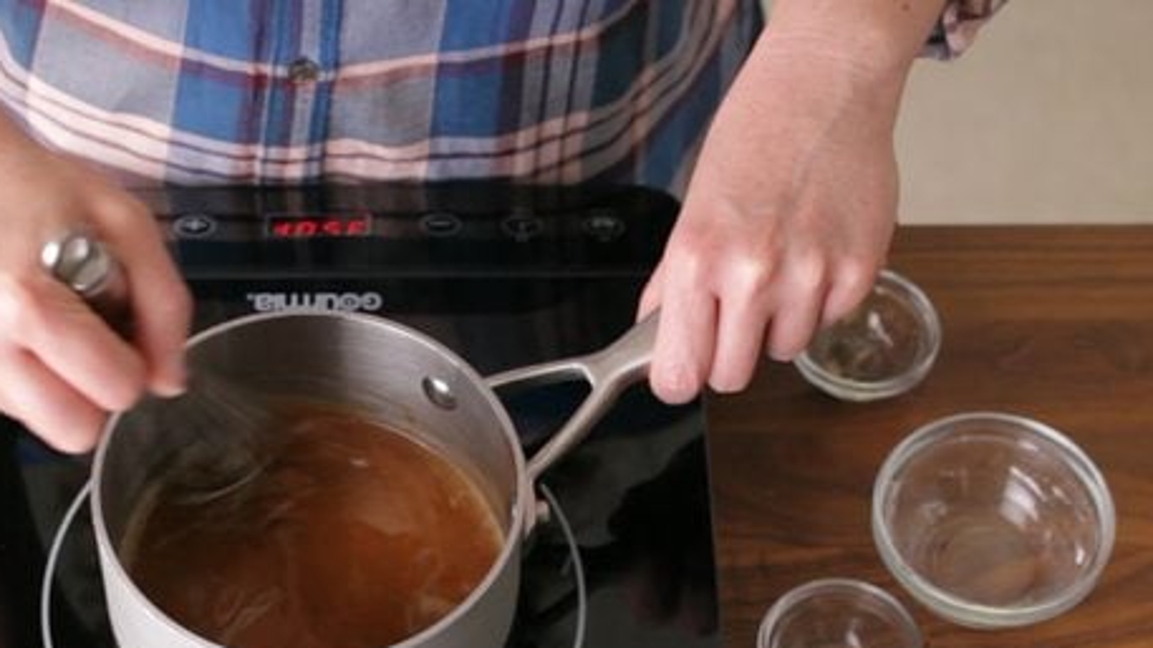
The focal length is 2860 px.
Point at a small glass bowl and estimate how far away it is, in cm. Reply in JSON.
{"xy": [992, 520], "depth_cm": 110.4}
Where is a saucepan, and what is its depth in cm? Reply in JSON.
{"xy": [384, 397], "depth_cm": 104.4}
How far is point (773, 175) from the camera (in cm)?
99.8
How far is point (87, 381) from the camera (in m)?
0.928
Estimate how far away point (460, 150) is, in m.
1.208
